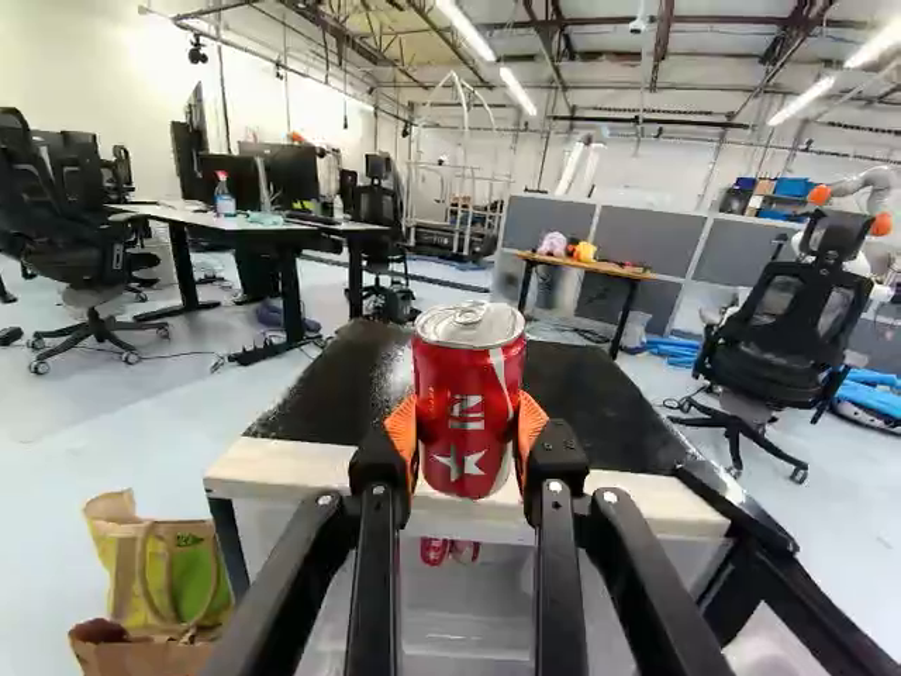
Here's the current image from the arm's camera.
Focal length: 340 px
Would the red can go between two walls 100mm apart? Yes.
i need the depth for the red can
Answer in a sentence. It's roughly 158mm from the lens.
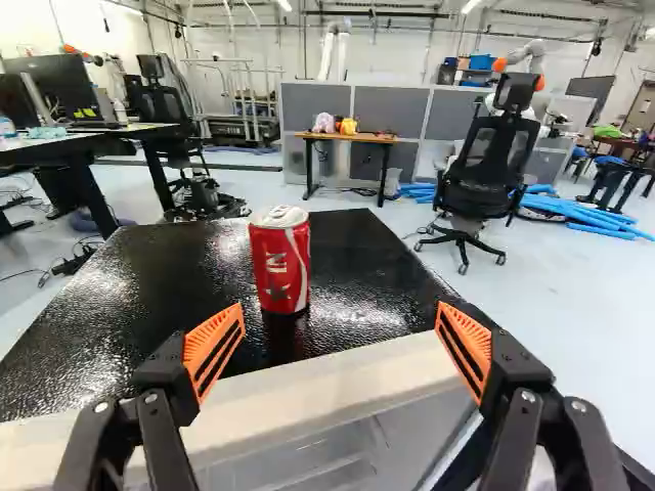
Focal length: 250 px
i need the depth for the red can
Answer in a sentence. It's roughly 213mm from the lens.
